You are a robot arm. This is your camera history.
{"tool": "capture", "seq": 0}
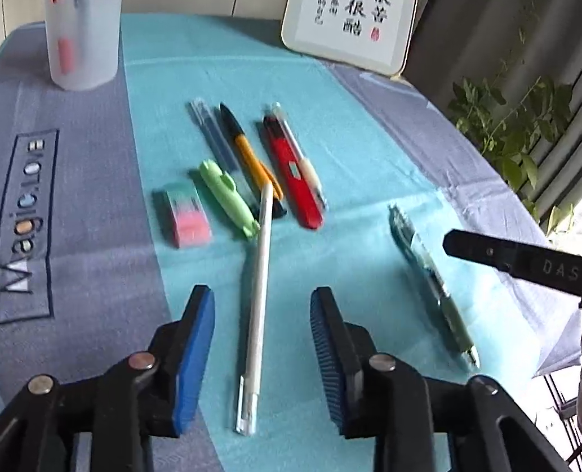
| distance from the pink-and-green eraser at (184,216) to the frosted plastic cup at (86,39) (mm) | 198 |
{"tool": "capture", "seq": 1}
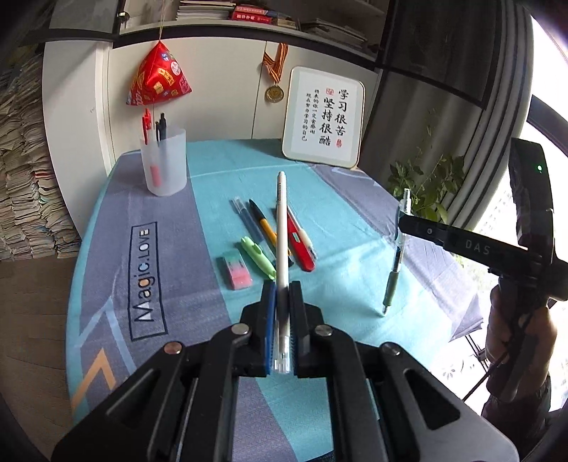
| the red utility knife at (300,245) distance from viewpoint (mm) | 272 |
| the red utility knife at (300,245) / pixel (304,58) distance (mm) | 713 |
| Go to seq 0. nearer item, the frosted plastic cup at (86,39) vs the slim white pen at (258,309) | slim white pen |
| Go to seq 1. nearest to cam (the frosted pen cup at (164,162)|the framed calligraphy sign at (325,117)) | frosted pen cup |
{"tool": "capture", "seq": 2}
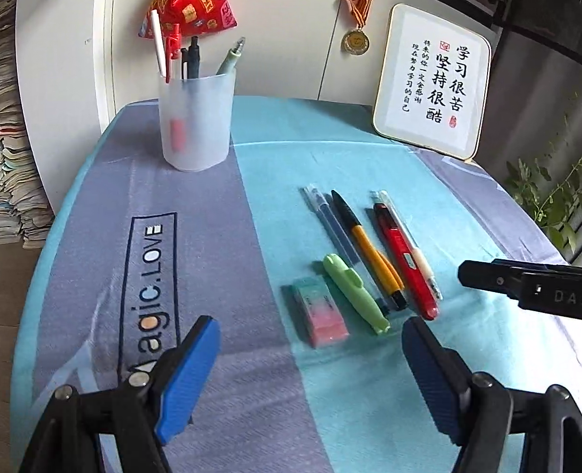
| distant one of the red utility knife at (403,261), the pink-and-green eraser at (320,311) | red utility knife |
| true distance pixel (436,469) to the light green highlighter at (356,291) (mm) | 126 |
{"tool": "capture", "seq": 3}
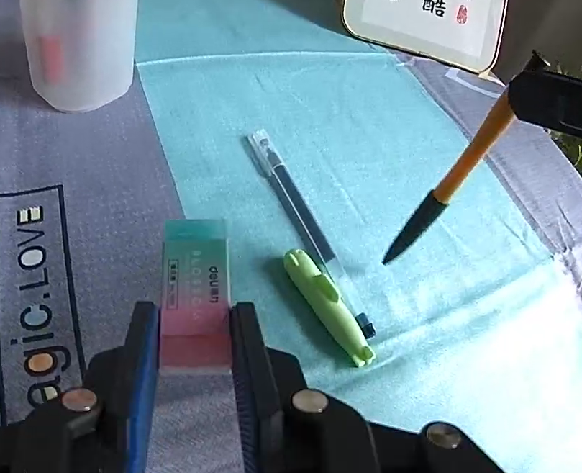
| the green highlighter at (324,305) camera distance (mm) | 207 |
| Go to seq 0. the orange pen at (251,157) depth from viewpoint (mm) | 249 |
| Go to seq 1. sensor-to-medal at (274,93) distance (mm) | 647 |
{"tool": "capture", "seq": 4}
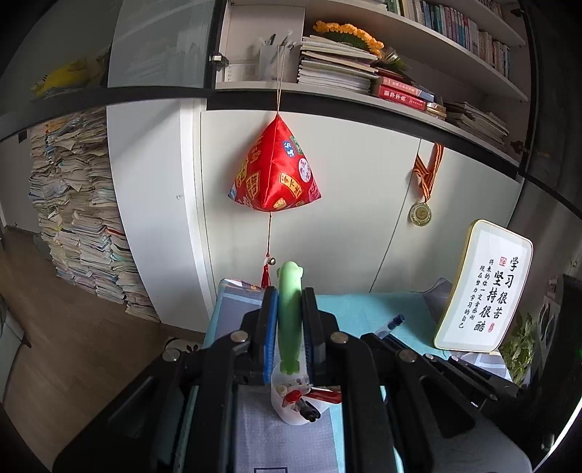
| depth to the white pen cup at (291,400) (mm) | 142 |
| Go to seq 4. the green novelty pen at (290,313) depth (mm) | 113 |
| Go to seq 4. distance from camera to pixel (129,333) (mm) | 732 |
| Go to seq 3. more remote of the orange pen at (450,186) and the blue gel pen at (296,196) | blue gel pen |
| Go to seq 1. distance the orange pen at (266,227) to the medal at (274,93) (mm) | 598 |
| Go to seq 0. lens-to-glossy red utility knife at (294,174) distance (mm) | 252 |
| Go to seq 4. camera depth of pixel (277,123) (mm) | 403 |
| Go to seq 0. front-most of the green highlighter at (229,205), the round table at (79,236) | round table |
